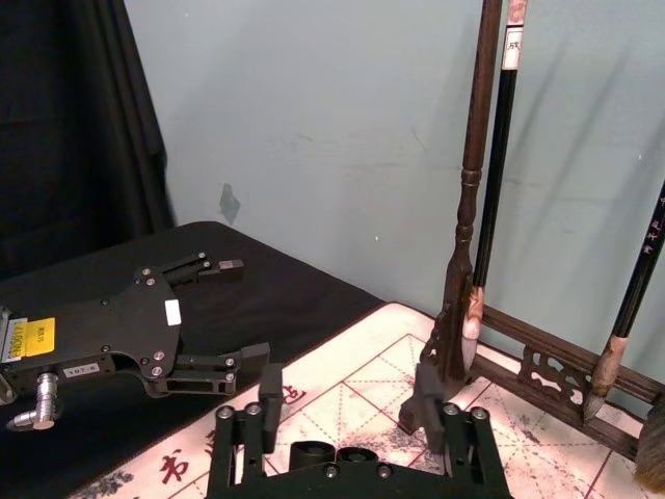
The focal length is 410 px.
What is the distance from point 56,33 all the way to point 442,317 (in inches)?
33.84

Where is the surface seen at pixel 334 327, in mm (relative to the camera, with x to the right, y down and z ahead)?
(5, 90, 468)

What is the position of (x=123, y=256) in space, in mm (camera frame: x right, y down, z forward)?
(-339, 11, 667)

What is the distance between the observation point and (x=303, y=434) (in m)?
0.34

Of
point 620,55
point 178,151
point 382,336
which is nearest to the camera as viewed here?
point 620,55

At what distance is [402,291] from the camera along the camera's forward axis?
504 millimetres

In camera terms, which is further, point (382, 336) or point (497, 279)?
point (382, 336)

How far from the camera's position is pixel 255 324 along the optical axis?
0.48m

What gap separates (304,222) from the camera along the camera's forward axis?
600 mm

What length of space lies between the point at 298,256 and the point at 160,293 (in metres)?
0.36

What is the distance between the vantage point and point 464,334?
29.8 cm

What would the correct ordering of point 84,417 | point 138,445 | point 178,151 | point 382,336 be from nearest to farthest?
point 138,445 → point 84,417 → point 382,336 → point 178,151

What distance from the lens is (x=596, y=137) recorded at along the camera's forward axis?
30.7 cm

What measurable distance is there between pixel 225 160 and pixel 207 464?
0.50 m

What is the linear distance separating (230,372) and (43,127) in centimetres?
77.4

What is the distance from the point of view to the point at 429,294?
0.47 meters

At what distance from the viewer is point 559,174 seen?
33.3 cm

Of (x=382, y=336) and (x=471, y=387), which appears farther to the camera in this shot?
(x=382, y=336)

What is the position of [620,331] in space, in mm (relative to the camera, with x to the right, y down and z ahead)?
(159, 45, 222)

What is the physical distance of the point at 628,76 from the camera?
282 millimetres

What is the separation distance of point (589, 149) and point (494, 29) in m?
0.14

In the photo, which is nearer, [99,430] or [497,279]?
[99,430]

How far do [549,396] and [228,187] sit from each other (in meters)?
0.59
